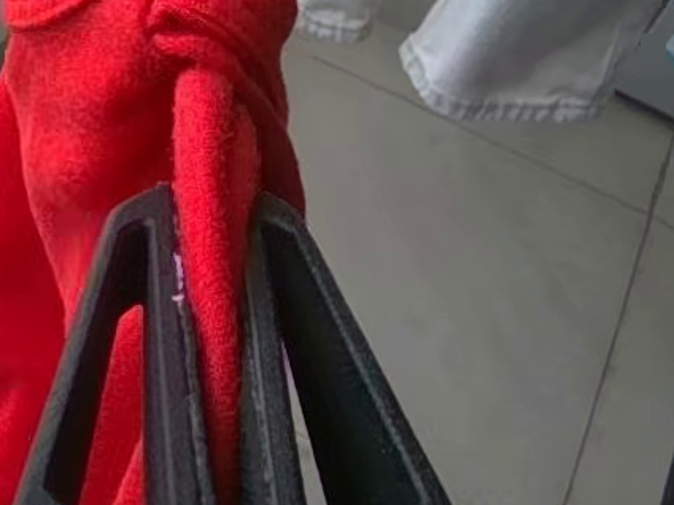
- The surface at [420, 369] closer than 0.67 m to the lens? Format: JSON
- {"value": false}
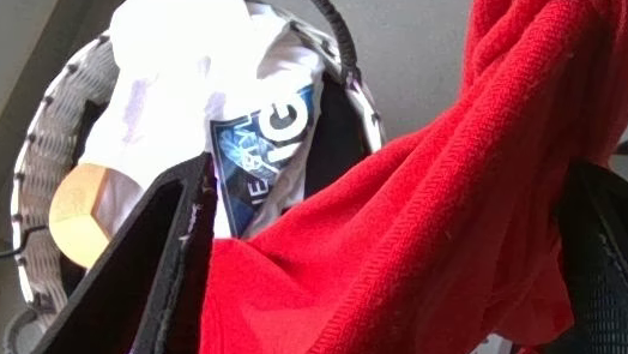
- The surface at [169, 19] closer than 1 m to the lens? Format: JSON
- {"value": true}
